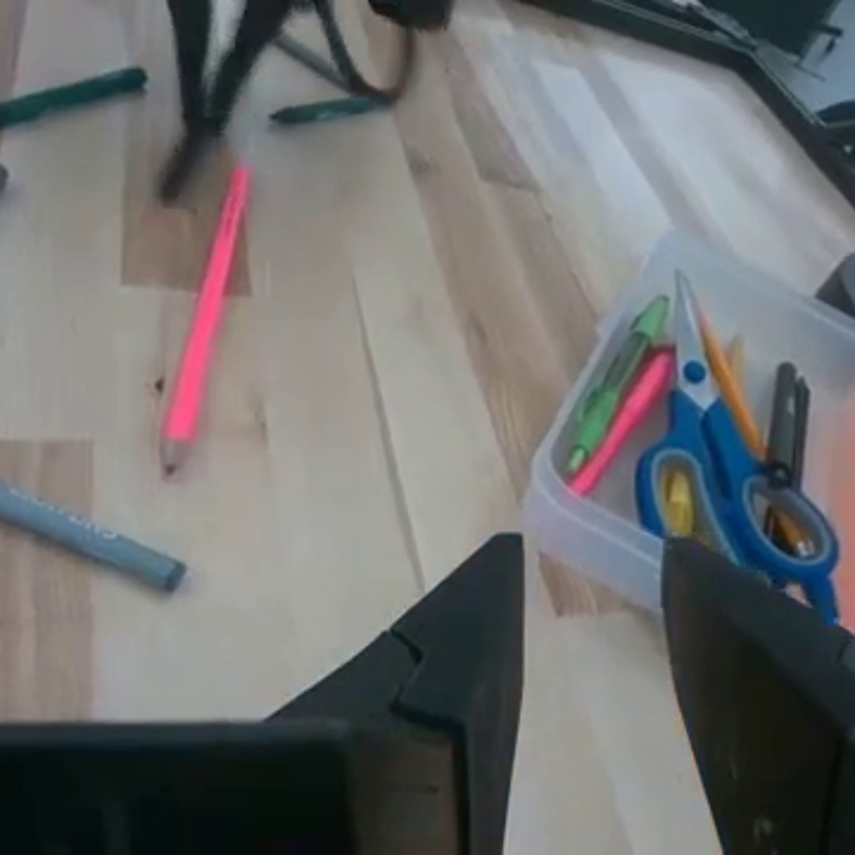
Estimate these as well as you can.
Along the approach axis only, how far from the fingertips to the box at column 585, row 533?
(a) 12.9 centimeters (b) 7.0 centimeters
a
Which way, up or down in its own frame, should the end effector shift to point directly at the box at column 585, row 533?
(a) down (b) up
a
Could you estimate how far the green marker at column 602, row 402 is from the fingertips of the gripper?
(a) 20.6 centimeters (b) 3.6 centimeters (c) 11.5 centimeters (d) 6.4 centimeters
a
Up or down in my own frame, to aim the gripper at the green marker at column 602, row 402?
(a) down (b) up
a
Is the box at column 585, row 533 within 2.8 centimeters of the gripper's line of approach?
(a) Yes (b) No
b
